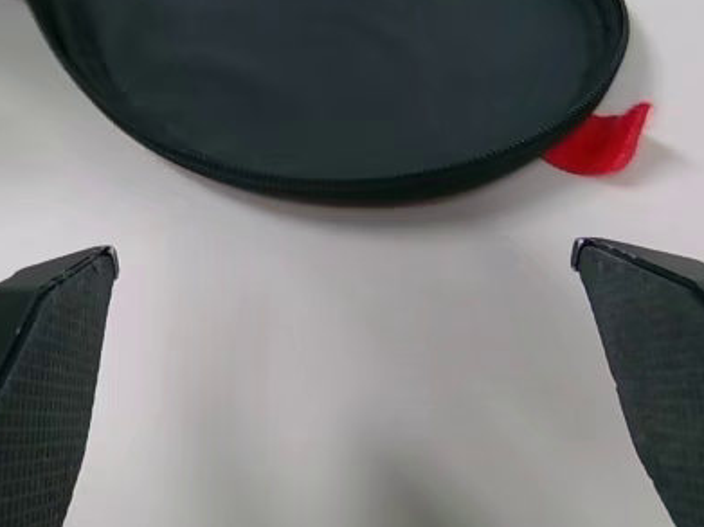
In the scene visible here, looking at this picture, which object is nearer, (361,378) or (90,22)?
(361,378)

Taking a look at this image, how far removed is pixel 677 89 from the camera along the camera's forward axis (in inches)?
9.25

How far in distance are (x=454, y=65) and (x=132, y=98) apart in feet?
0.336

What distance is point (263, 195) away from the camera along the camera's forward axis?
0.199 m

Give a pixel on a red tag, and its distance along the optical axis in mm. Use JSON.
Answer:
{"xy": [598, 141], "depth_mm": 215}

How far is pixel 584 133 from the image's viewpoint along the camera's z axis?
8.50 inches

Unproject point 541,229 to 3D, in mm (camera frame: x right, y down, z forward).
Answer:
(51, -10, 202)

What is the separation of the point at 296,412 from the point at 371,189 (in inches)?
2.47

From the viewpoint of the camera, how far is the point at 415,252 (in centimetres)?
19.5

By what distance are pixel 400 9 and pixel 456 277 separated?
0.104 m

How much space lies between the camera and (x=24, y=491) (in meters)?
0.068

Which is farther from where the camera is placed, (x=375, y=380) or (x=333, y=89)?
(x=333, y=89)

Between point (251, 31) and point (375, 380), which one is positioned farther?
point (251, 31)

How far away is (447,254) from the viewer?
0.640 ft

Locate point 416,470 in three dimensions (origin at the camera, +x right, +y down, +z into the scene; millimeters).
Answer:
(14, 45, 161)

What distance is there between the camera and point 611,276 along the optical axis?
99mm

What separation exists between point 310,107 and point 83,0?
3.89 inches

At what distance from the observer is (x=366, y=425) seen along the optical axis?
0.166m
